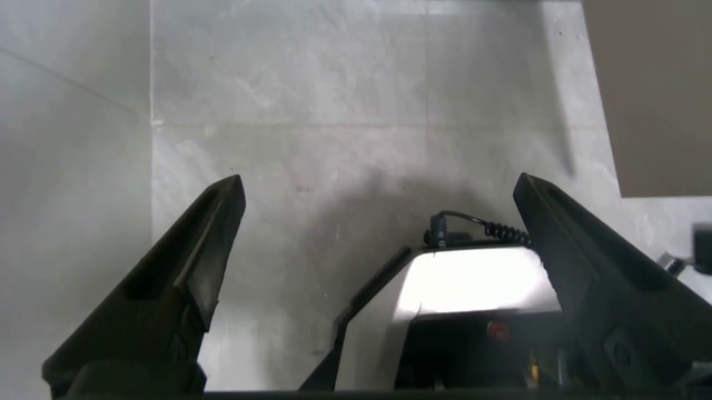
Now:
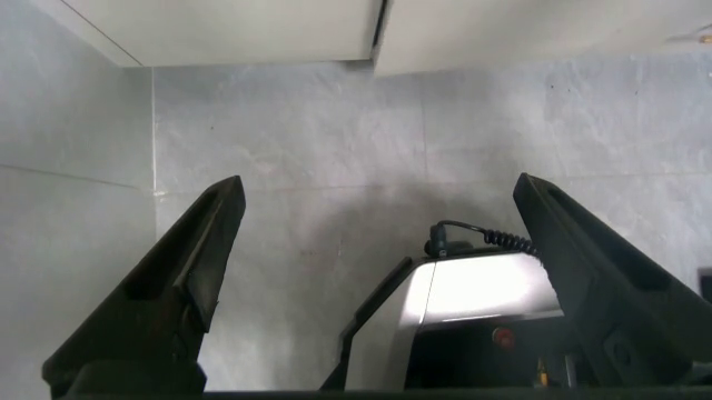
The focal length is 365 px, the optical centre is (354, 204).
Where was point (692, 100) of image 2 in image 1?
hidden
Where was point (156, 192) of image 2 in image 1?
[153, 121]
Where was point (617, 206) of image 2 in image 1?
hidden
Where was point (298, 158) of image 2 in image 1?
[299, 93]
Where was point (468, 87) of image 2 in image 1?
[475, 29]
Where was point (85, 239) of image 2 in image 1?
[79, 148]
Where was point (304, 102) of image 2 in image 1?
[306, 36]
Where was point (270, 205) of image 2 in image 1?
[269, 139]
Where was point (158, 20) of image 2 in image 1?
out of view
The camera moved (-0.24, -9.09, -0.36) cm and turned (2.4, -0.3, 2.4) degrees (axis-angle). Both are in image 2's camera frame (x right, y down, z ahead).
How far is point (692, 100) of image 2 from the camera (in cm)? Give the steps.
In image 1: hidden, so can't triangulate
Depth ≈ 78.3 cm
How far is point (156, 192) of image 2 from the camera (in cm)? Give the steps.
In image 1: (153, 121)
Lens distortion: small
With the camera's turn undone = (153, 121) rotated by (-2.4, 0.3, -2.4) degrees = (154, 145)
Shift in y = 145 - 192 = -47 px
Pixels from centre = 145 - 204 = -59 px
Depth = (focal length · move down - pixels from centre · move ahead) / shift = (365 · (-9.09) - (-59) · (-0.36)) / (-47) = (-3317.85 - 21.24) / (-47) = -3339.09 / (-47) = 71.0 cm
